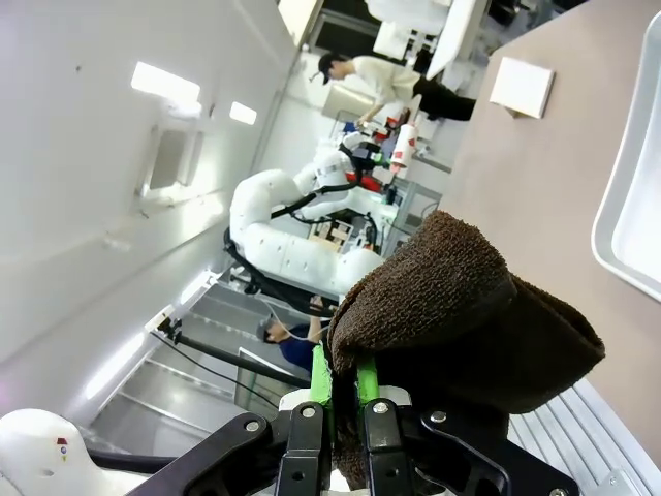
Operator: Depth to the dark brown cloth at 453,310, please. [m] No need to be exact. Just the number.
Robot: 0.1
Operator: What depth does the camera see point 260,209 at (m)? No need to be exact. Just the number.
Robot: 1.0
Operator: Depth estimate for point 89,426, please. [m] No need to be exact. Just the number.
Robot: 2.5
Operator: Tell me how far it is between the dark brown cloth at 453,310 and point 89,426. [m] No need to be exact. Just the number.
Robot: 3.5
Operator: Judging from the image, how far is point 140,397 from point 275,56 (m)? No need to be exact. Just the number.
Robot: 4.2
Operator: What depth would a depth sensor at the camera report for point 140,397 (m)? No need to be exact. Just the number.
Robot: 3.1
Operator: Now find how far point 237,167 is from point 226,117. [m] No need to be exact. Just the number.
Robot: 1.0
